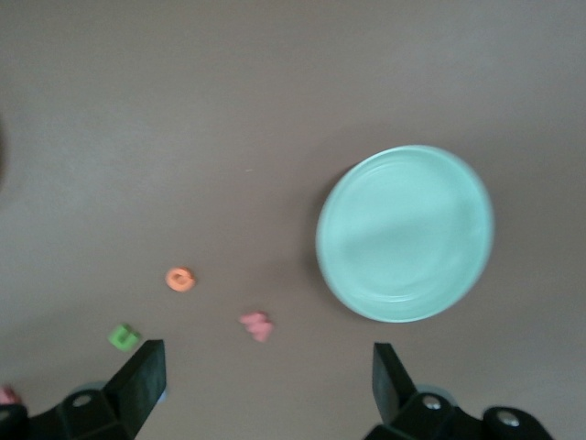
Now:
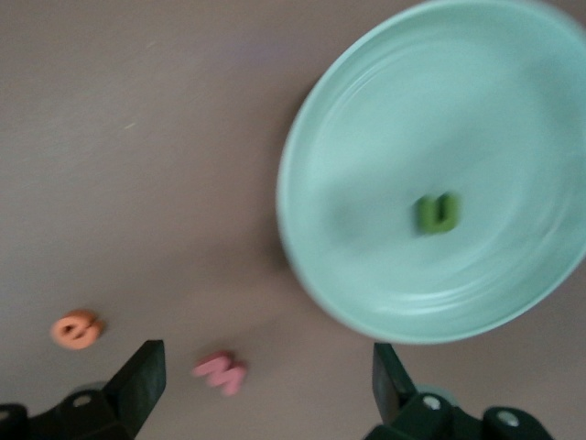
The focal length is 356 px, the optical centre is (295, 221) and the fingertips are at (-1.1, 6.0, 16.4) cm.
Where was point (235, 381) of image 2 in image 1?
[265, 331]
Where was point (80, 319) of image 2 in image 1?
[185, 272]
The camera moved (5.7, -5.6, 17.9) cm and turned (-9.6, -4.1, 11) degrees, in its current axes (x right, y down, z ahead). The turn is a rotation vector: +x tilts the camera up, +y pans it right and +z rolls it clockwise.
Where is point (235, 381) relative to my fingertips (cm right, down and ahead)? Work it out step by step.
In image 1: (265, 331)
Lens distortion: small
Without the rotation = (265, 331) rotated by (9.6, 4.1, -11) degrees = (306, 270)
Disparity in y = 270 − 381 = -111 px
Pixels from centre = 270 − 221 = 49 px
Depth = (focal length × move down − pixels from centre × move ahead) ÷ disparity = (356 × (-5.6) − 49 × 17.9) ÷ (-111) = (-1993.6 − 877.1) ÷ (-111) = -2870.7 ÷ (-111) = 25.9 cm
Right of the camera ≈ -4.4 cm
Down from the camera ≈ 11.8 cm
From the fingertips = (right, down, depth) − fingertips = (-4.4, 11.8, 25.9) − (-1.1, 6.0, 16.4) = (-3.3, 5.8, 9.5) cm
Between the fingers? no
